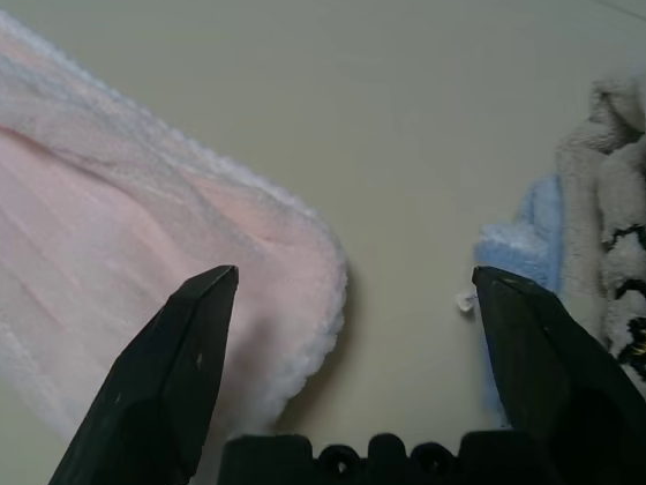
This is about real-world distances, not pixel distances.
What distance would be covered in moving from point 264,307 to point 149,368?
0.262 feet

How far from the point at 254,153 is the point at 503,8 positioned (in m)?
0.23

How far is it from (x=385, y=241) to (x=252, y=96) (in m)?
0.11

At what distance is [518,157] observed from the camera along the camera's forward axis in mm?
232

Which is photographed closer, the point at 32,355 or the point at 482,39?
the point at 32,355

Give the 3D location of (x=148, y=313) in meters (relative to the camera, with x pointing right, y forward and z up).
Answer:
(-0.064, 0.163, -0.026)

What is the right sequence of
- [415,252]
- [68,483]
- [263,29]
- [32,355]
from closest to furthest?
[68,483] → [32,355] → [415,252] → [263,29]

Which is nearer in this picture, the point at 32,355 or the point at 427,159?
the point at 32,355

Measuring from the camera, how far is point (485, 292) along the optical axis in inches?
4.71

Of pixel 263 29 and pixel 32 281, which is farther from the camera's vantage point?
pixel 263 29

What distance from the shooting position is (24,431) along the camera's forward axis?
0.447ft

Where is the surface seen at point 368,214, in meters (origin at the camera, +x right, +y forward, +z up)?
(0.020, 0.201, 0.012)

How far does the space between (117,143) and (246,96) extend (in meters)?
0.07

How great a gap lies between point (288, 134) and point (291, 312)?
0.10m

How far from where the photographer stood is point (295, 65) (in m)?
0.26

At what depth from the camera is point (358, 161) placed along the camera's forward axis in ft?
0.72

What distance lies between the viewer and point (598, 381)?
3.03 inches

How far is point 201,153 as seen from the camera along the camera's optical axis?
20.5cm

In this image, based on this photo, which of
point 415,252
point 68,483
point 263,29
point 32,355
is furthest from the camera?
point 263,29

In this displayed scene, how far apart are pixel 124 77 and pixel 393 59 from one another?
0.15 m

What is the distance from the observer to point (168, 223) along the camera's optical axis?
176 mm

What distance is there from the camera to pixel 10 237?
0.17m

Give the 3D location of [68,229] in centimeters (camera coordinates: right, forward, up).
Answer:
(-10.3, 17.9, 0.5)
